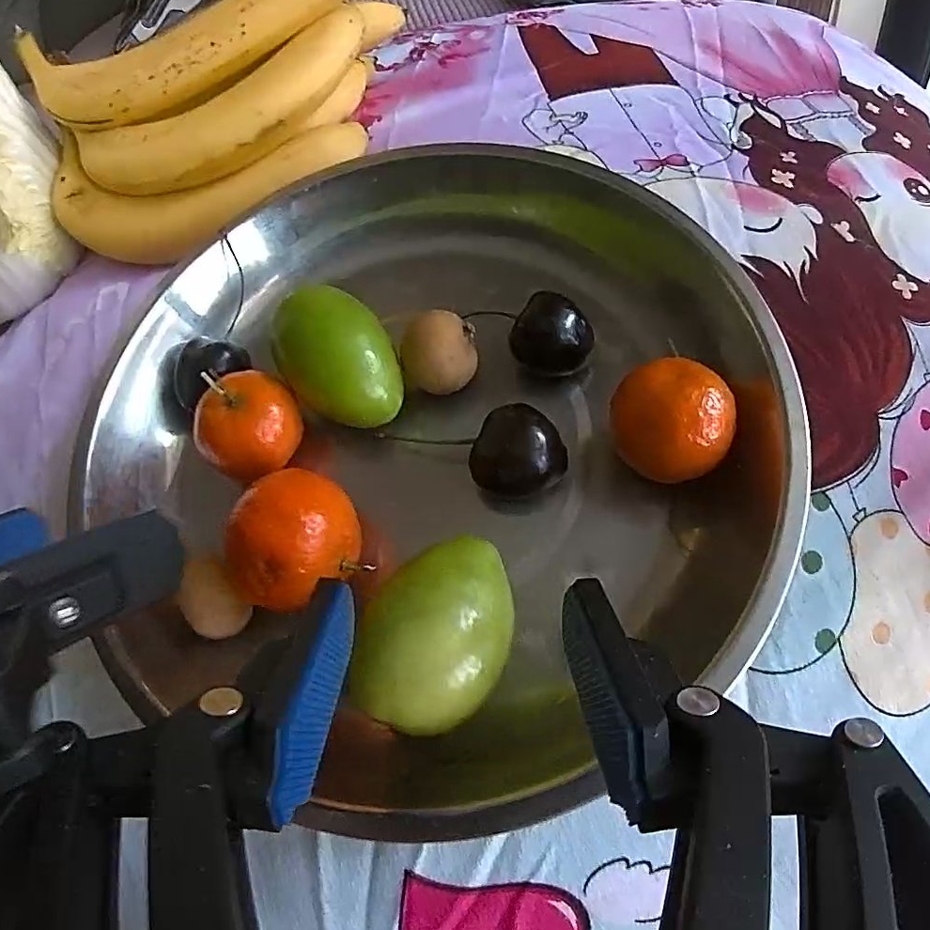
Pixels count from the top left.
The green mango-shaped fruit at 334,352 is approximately 3.5 centimeters in width.
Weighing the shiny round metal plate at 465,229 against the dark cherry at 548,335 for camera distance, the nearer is the dark cherry.
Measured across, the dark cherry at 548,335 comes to 2.7 centimeters.
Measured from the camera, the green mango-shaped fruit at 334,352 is 17.5 centimeters away.
